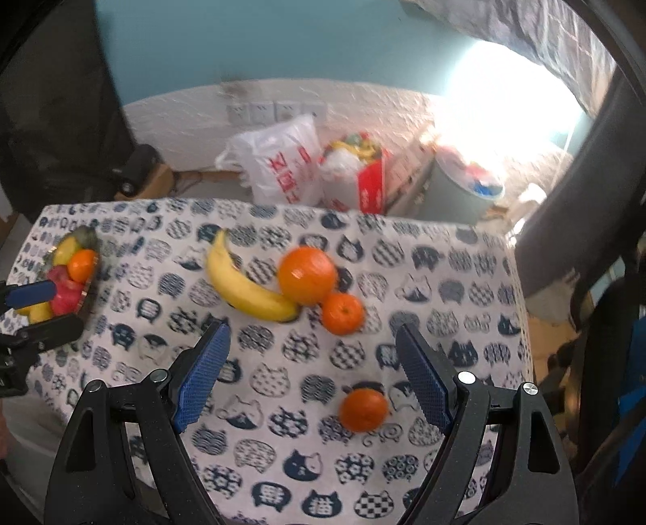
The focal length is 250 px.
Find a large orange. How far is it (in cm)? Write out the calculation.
Location: (308, 276)
Endpoints: (286, 296), (326, 254)
Apparent size = √((326 - 286)² + (296 - 254)²) = 58 px
Actual size ≈ 6.3 cm
Depth = focal length · actual size / apparent size = 250 · 6.3 / 58 = 27.2 cm
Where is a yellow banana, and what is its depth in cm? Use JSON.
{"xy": [241, 292], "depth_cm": 27.4}
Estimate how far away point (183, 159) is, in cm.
90.8
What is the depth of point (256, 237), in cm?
33.4
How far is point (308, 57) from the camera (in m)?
0.540
